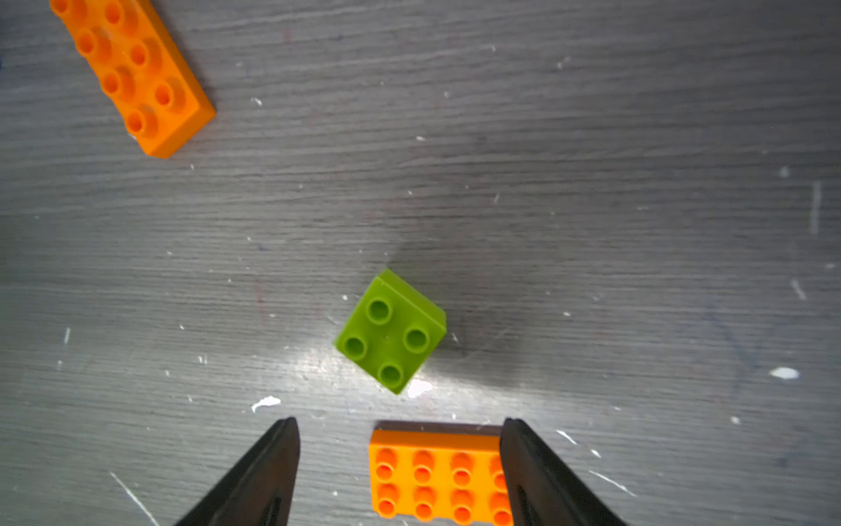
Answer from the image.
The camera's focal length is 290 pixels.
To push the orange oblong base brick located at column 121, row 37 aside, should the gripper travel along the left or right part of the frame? left
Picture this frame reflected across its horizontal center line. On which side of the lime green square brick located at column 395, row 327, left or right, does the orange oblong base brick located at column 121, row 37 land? left
